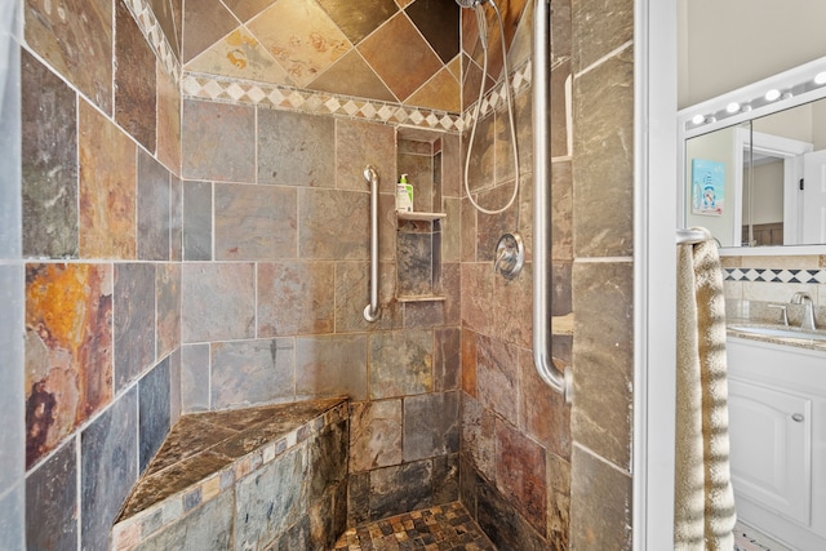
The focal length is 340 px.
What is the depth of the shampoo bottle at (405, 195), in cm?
152.4
